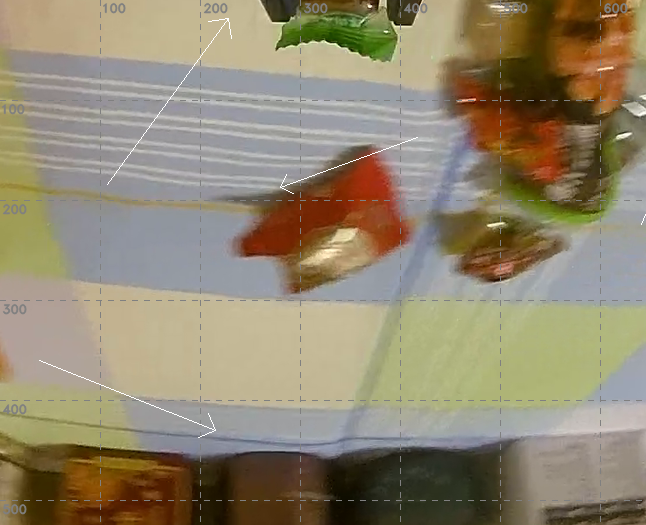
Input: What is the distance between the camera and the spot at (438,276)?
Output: Approximately 33.2 centimetres.
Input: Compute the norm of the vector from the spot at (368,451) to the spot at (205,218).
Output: Roughly 33.2 centimetres in a straight line.
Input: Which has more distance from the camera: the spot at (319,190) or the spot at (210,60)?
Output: I think the spot at (319,190).
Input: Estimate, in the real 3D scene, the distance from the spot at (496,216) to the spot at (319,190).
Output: Somewhere around 8.1 centimetres.
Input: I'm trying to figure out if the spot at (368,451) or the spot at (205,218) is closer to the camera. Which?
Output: The spot at (205,218) is nearer the lens.
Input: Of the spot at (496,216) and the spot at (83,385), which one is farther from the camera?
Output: The spot at (83,385), by depth.
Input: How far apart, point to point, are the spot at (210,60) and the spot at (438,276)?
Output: They're about 17.1 centimetres apart.
